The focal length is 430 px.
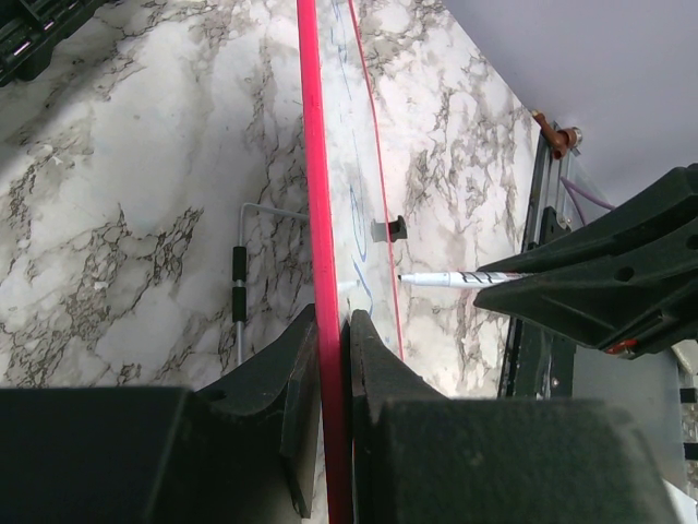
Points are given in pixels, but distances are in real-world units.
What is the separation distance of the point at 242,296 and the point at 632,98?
743mm

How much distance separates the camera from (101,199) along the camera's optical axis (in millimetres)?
285

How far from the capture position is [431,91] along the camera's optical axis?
0.576m

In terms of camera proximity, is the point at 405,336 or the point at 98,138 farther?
the point at 405,336

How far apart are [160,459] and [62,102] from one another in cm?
33.4

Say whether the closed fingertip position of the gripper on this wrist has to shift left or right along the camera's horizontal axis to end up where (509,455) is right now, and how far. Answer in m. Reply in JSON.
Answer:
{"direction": "right", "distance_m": 0.018}

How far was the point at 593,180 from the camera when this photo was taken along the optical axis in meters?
0.856

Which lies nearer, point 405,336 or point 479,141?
point 405,336

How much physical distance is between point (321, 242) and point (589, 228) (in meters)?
0.184

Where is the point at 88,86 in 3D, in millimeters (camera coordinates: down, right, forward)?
(-128, -186, 299)

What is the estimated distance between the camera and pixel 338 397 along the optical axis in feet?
0.363

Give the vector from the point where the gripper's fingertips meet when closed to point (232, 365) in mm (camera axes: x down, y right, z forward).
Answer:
(53, -80, 162)

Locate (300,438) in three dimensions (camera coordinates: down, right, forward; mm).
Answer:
(36, -11, 90)

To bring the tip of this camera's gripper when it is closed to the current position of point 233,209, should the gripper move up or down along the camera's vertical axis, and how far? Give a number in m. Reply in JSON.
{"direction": "up", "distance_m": 0.066}

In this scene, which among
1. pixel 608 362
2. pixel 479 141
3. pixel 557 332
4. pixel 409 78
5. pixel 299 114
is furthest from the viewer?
pixel 608 362

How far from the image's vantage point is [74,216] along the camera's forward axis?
0.272m

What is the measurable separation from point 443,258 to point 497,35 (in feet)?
1.469

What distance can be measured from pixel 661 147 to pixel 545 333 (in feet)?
1.509

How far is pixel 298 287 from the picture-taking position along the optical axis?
1.188 ft

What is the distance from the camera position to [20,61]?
18.1 centimetres

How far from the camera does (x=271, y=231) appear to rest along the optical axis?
36.0 cm

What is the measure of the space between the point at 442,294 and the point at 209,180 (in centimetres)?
27.4

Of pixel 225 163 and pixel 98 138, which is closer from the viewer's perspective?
pixel 98 138

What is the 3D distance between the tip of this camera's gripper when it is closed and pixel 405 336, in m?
0.287

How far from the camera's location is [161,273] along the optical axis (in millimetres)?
297

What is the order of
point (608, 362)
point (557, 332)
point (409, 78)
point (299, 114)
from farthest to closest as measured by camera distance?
point (608, 362), point (409, 78), point (299, 114), point (557, 332)

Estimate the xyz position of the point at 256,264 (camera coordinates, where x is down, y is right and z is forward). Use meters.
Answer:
(-0.002, -0.077, 0.344)
